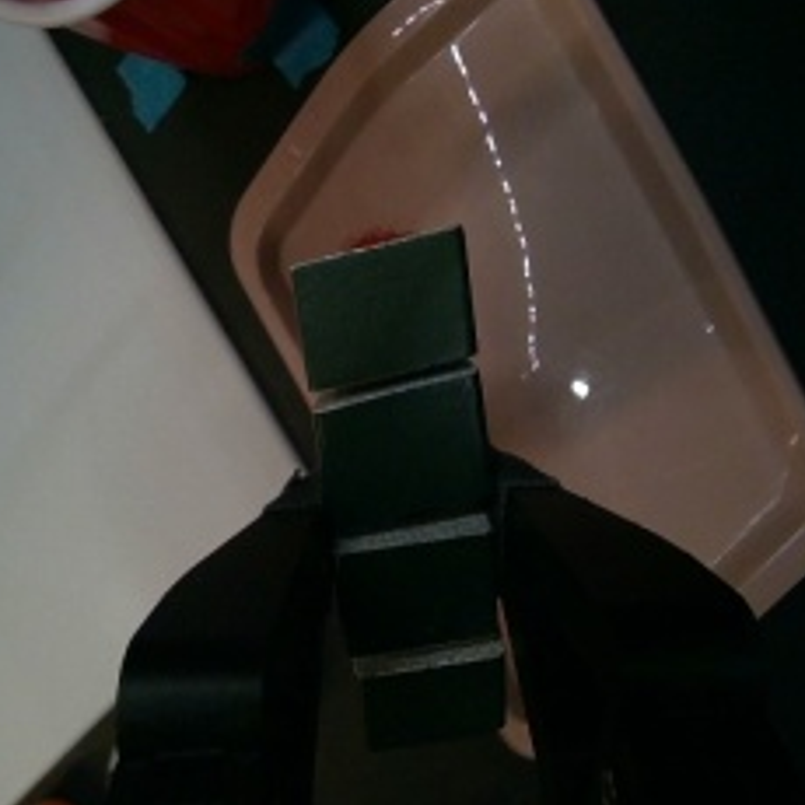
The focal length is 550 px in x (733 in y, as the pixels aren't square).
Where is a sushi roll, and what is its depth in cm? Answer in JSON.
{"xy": [404, 425], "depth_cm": 10.7}
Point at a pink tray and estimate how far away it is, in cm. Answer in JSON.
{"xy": [628, 250], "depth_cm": 22.0}
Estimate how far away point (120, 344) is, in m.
0.258
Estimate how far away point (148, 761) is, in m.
0.071
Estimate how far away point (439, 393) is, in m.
0.106
